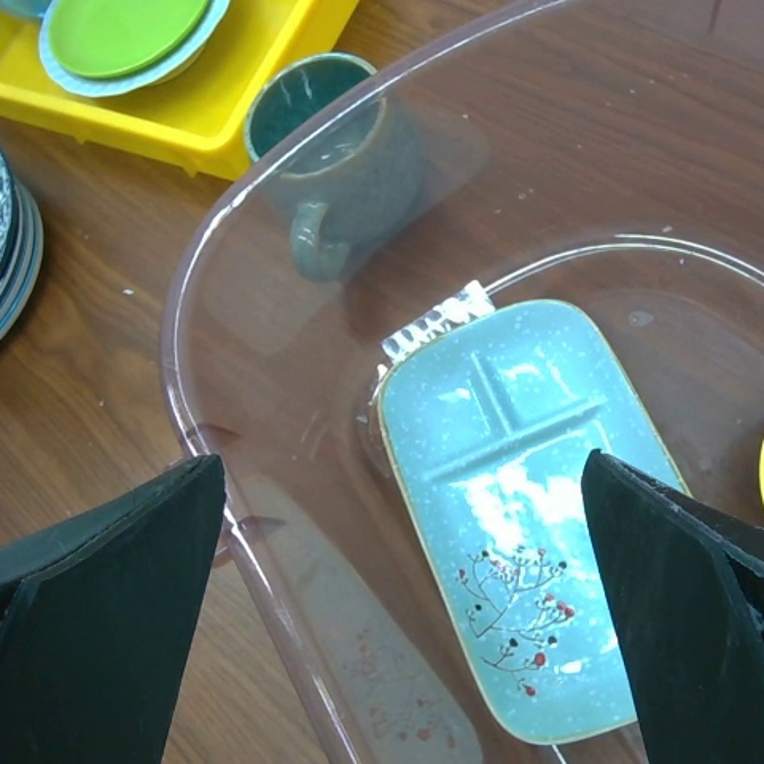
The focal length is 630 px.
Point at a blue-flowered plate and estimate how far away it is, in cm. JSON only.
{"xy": [495, 413], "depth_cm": 36.1}
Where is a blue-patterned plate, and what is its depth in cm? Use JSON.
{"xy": [96, 88], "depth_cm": 49.2}
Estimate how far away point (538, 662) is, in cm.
31.4
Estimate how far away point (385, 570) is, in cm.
36.2
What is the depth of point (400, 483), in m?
0.348
